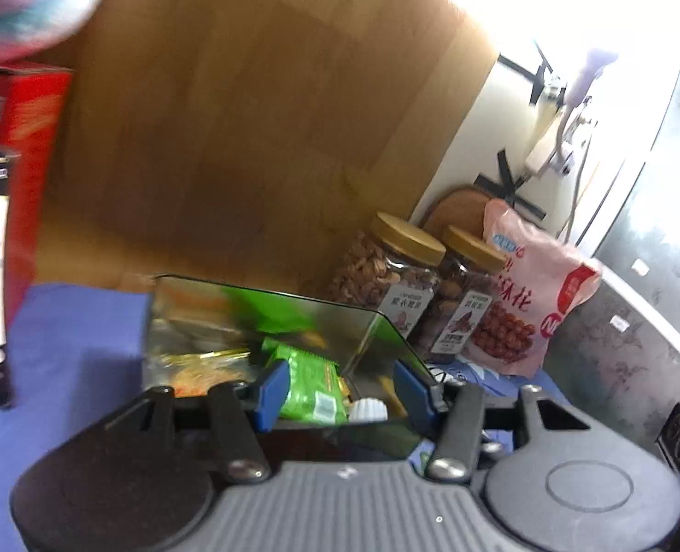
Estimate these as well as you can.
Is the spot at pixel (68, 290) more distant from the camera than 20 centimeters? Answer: yes
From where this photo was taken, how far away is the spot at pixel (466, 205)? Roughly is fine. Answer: 45 centimeters
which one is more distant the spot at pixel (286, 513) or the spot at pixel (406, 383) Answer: the spot at pixel (406, 383)
